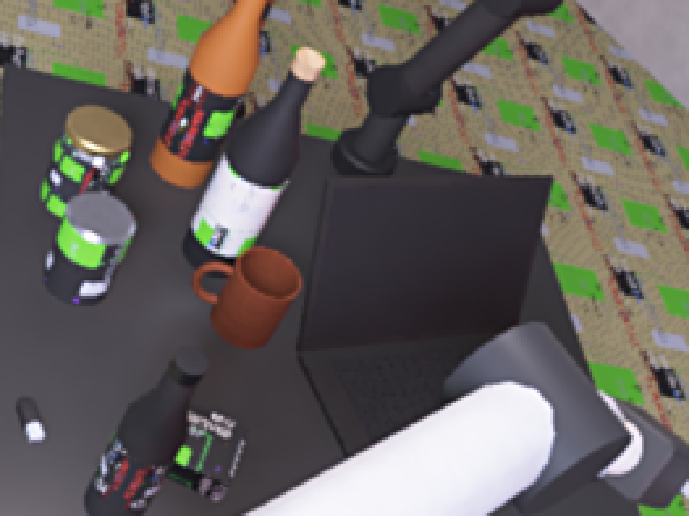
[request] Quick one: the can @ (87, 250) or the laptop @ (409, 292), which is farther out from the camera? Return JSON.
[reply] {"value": "laptop"}
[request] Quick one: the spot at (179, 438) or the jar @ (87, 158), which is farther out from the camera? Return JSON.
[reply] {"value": "jar @ (87, 158)"}
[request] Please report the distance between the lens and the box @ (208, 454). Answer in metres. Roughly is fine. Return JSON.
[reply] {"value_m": 1.2}
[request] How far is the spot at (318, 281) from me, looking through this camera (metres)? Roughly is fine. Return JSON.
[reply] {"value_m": 1.3}
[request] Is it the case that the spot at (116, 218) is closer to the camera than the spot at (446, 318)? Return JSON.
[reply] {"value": true}
